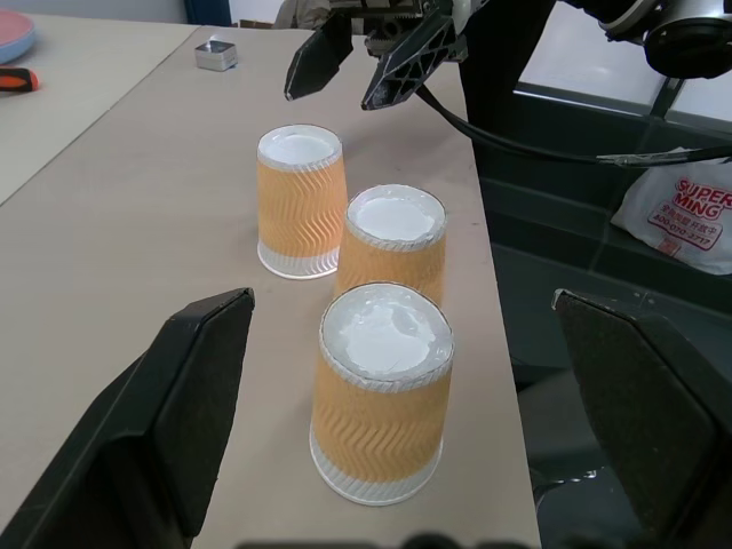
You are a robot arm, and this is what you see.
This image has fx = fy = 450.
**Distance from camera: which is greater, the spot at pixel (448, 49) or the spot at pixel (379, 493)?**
the spot at pixel (448, 49)

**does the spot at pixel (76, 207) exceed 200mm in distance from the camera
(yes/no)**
yes

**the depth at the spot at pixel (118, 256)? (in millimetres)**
320mm

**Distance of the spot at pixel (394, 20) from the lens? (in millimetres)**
286mm

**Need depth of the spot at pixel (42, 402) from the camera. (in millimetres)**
237mm

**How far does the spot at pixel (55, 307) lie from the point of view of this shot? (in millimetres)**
285mm

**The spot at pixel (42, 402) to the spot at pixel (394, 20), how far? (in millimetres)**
303mm

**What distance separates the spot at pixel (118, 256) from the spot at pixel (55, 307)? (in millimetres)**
53mm

